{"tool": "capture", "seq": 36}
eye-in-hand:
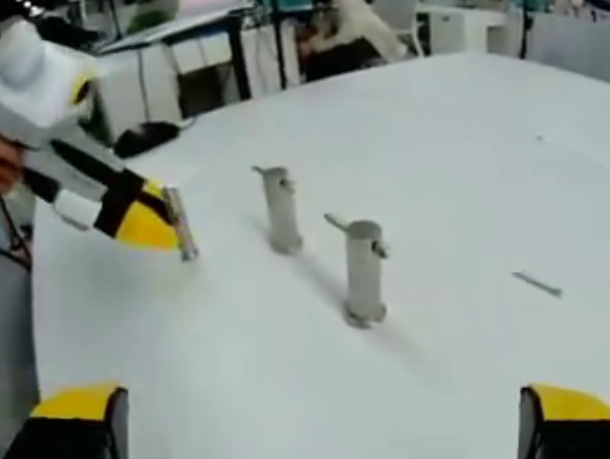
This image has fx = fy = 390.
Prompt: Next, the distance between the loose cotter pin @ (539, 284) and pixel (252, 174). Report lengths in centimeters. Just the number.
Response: 31.2

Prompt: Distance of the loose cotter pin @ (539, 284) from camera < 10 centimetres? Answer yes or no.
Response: no

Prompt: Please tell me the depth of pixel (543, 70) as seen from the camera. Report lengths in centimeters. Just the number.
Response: 82.1

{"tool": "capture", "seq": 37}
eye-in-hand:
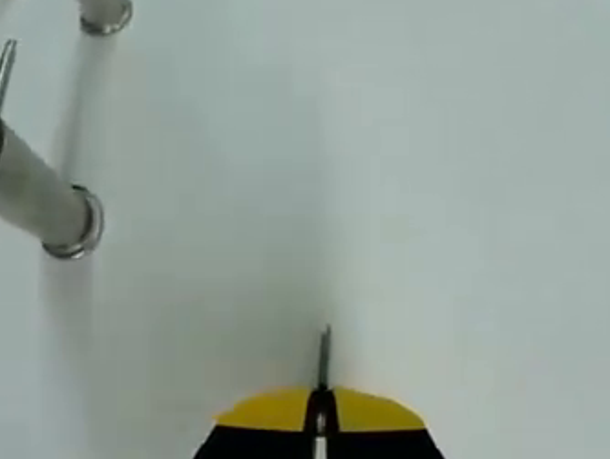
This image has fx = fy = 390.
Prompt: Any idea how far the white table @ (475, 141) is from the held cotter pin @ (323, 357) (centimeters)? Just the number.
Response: 11.2

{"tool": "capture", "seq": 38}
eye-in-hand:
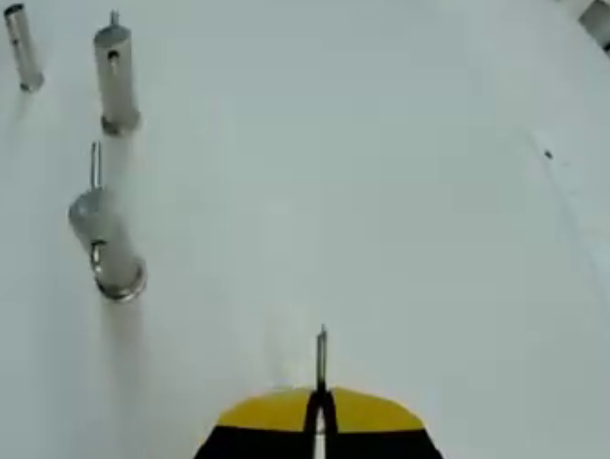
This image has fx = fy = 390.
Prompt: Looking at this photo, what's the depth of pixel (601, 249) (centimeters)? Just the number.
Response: 29.4

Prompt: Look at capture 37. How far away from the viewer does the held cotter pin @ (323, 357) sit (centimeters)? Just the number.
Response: 12.5

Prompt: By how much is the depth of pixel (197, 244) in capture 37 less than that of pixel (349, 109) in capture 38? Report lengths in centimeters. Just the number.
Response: 14.0

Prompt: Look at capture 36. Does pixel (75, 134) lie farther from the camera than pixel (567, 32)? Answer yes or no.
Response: no

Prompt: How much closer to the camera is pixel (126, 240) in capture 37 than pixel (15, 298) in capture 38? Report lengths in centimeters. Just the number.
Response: 2.8

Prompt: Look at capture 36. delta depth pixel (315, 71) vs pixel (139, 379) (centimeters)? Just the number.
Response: 217.2

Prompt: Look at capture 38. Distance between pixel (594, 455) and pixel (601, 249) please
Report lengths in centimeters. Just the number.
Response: 19.6

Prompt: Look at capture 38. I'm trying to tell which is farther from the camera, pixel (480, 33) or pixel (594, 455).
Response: pixel (480, 33)

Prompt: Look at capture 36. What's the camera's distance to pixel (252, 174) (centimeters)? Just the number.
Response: 42.8

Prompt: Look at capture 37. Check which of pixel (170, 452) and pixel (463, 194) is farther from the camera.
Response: pixel (463, 194)

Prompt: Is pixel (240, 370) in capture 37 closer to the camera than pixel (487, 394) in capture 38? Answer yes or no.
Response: yes

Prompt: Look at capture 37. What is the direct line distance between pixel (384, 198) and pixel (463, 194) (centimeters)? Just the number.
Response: 3.6

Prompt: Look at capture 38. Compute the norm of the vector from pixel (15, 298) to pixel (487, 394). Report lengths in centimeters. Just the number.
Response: 26.5

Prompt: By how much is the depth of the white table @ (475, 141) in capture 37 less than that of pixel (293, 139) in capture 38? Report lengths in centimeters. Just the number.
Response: 8.2

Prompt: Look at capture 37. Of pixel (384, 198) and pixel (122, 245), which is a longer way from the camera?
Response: pixel (384, 198)

